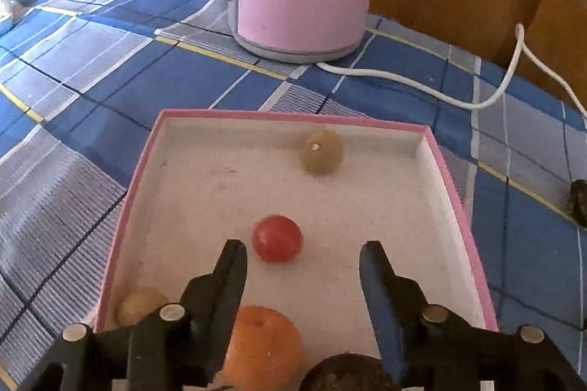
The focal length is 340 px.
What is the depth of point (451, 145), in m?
0.265
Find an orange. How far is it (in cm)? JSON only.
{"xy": [263, 357], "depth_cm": 11.7}
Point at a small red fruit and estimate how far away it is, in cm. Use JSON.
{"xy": [278, 239], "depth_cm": 17.1}
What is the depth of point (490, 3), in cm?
35.2
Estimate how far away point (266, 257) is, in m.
0.175
